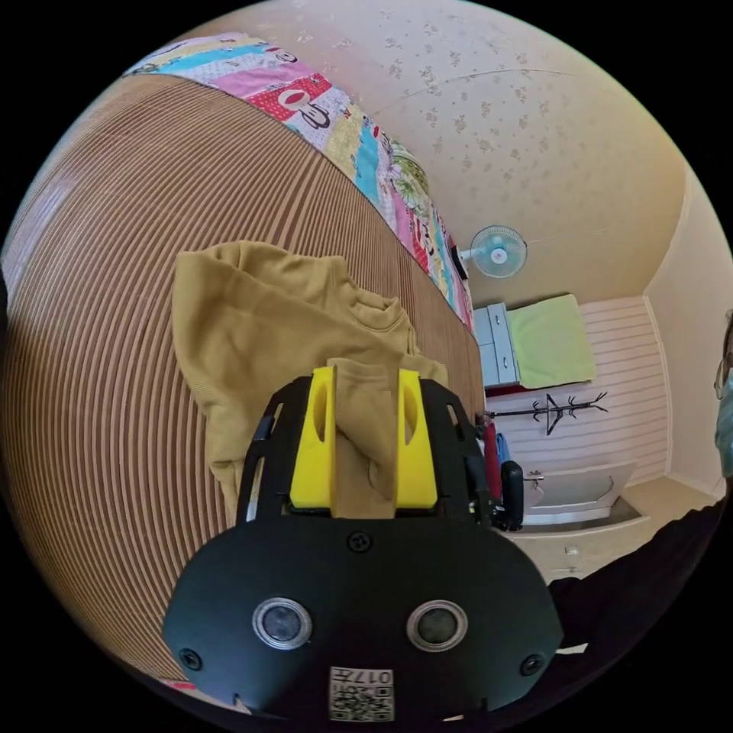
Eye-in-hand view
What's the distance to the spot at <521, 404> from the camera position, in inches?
77.4 in

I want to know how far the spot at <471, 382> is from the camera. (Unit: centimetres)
94.5 cm

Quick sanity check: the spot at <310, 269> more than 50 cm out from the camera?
no

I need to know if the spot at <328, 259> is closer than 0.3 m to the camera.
yes

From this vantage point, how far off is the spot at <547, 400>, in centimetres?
179.1 cm

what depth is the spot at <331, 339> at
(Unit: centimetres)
23.9 cm

